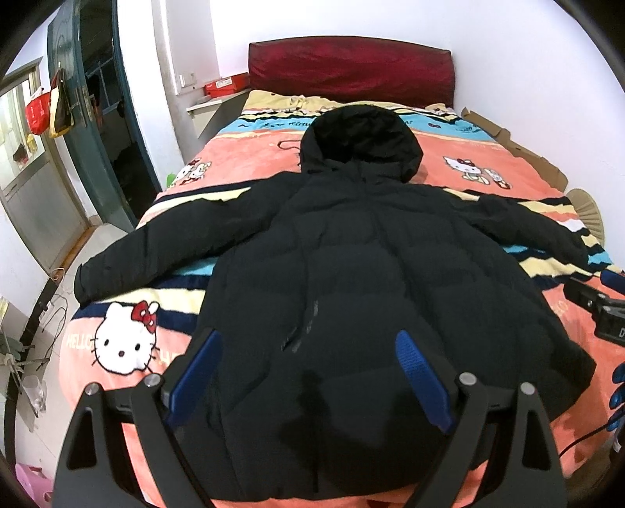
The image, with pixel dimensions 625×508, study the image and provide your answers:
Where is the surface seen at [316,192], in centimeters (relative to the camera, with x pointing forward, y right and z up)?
(46.1, 1.3, 14.2)

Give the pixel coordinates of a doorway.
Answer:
[106, 117]

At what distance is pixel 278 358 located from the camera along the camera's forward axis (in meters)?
0.21

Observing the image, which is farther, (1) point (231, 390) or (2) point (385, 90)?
(2) point (385, 90)

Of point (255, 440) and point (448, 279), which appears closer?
point (255, 440)

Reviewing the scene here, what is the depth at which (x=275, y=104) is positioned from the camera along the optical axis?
1251mm

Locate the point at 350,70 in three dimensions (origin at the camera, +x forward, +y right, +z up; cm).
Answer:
(116.5, 26.6, 125.0)

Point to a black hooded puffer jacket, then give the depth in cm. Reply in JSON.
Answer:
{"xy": [371, 274], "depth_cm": 29.1}

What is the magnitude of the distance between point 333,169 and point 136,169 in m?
2.06

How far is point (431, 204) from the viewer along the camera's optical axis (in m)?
0.45

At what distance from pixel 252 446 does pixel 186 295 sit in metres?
0.26

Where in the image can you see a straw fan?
(590,207)

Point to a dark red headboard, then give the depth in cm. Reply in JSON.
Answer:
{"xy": [352, 67], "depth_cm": 114.9}

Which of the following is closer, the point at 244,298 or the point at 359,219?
the point at 244,298

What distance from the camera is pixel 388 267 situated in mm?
303

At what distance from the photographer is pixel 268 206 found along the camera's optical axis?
42.9 cm

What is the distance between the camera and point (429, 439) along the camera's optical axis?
0.14 meters

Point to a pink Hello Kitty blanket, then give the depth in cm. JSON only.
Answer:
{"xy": [242, 156], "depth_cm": 73.3}

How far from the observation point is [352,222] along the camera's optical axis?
0.41 metres

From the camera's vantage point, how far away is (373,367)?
0.629 feet

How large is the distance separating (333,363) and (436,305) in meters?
0.14

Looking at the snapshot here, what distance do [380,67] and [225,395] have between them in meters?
1.77
